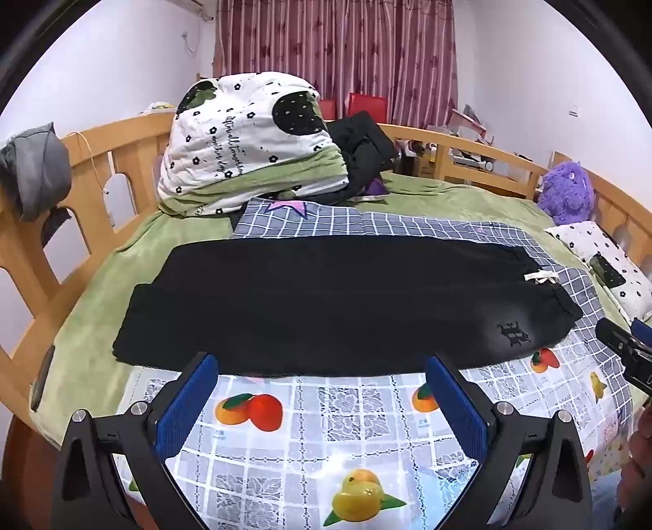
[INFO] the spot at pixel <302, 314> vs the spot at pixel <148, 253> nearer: spot at pixel <302, 314>
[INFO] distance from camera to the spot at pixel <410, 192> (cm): 90.6
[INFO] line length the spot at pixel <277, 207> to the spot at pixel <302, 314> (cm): 41.3
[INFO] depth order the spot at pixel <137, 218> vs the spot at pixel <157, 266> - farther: spot at pixel <137, 218>
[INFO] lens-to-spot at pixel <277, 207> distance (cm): 68.4
